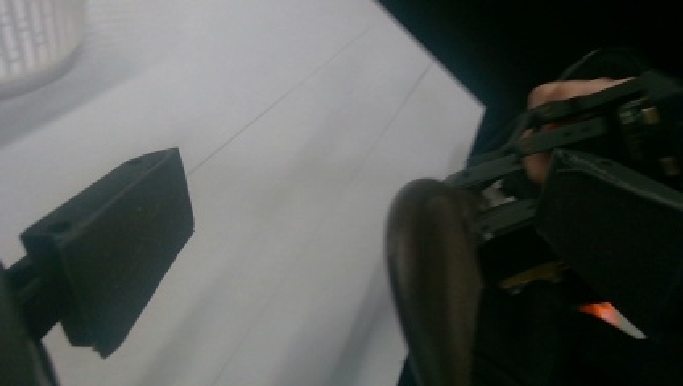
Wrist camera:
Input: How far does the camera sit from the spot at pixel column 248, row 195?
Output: 244 mm, roughly.
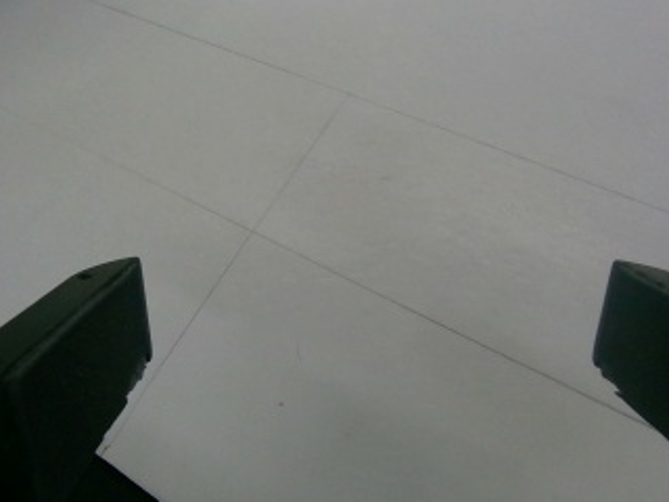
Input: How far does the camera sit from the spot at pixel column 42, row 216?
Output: 219 mm, roughly.
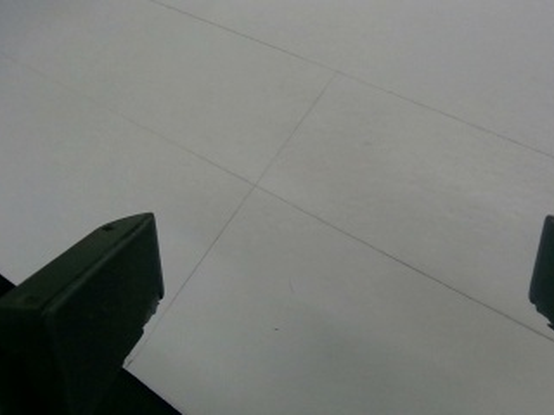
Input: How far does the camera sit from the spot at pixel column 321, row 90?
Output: 230 mm, roughly.
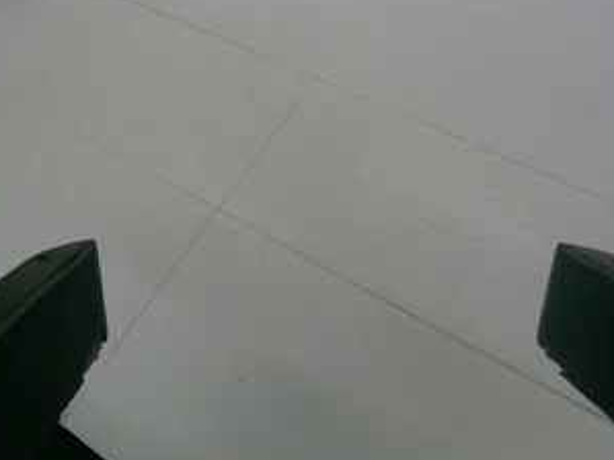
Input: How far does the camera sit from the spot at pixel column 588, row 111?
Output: 230 mm, roughly.
